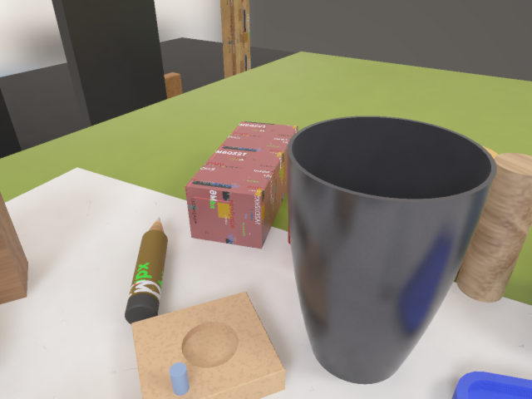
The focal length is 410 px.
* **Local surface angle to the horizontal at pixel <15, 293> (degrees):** 90
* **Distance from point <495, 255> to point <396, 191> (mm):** 78
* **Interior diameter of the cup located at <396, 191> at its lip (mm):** 79
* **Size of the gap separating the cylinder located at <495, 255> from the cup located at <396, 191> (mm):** 46
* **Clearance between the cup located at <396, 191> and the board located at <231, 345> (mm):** 19
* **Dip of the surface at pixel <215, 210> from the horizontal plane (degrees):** 90
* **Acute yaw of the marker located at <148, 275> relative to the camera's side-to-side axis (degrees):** 83
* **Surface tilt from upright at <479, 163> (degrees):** 1
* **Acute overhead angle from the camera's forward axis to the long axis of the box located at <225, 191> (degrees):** 15
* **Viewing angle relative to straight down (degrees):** 59
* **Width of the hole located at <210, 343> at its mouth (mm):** 29
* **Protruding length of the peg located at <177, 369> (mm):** 13
